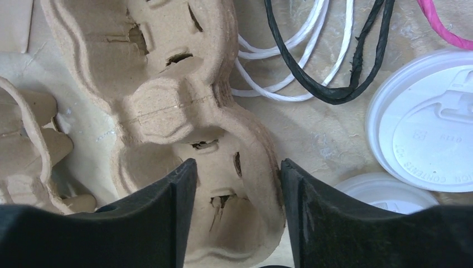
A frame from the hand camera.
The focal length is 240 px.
### Would the white lid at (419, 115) be left of centre in a horizontally flipped copy of this image?
yes

### When adding a border on one side to centre the brown cup carrier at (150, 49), which side gets the border, left or right?
left

### Which side of the brown cup carrier needs a block so the white lid can't slide sideways into it, left or right, from the camera's view?
right

### If you cropped rows off the bottom of the photo one at a time, which of the brown cup carrier or the white lid would disappear first?
the white lid

